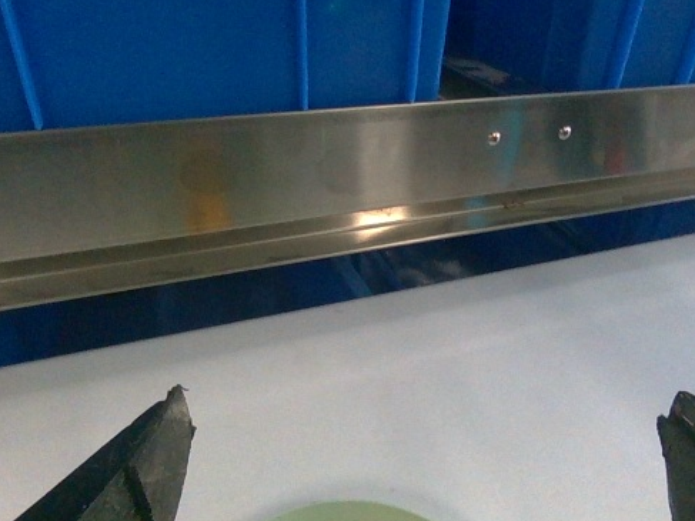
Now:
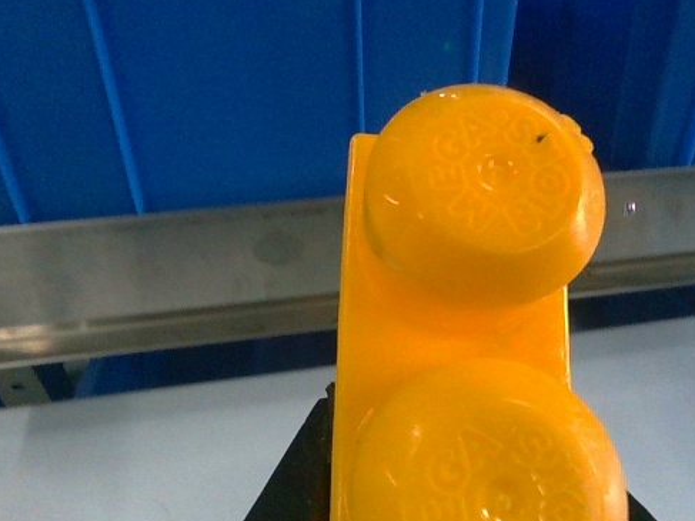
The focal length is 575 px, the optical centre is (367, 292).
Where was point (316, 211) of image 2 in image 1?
[251, 128]
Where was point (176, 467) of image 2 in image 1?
[97, 433]
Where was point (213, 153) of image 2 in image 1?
[129, 57]
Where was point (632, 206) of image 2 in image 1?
[567, 129]
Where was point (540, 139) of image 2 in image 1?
moved
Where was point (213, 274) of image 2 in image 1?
[133, 205]
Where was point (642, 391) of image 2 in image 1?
[572, 320]
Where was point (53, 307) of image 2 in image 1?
out of view
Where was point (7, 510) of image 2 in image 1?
out of view
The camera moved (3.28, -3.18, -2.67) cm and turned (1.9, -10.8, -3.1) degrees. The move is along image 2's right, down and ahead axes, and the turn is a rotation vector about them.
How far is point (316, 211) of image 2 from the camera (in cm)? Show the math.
Same point in image 1: (251, 128)
Lens distortion: small
Without the rotation = (251, 128) rotated by (-1.9, 10.8, 3.1) degrees = (370, 148)
Parallax in y = 148 − 211 = -63 px
Pixels from centre = 148 − 292 = -144 px
Depth = (focal length × move down − pixels from centre × move ahead) / parallax = (575 × (-3.18) − (-144) × (-2.67)) / (-63) = (-1828.5 − 384.48) / (-63) = -2212.98 / (-63) = 35.1 cm
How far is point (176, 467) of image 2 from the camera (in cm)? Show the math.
Same point in image 1: (97, 433)
Lens distortion: small
Without the rotation = (97, 433) rotated by (-1.9, 10.8, 3.1) degrees = (211, 432)
Parallax in x = 211 − 176 = 35 px
Pixels from centre = 211 − 367 = -156 px
Depth = (focal length × move right − pixels from centre × move ahead) / parallax = (575 × 3.28 − (-156) × (-2.67)) / 35 = (1886 − 416.52) / 35 = 1469.48 / 35 = 42.0 cm
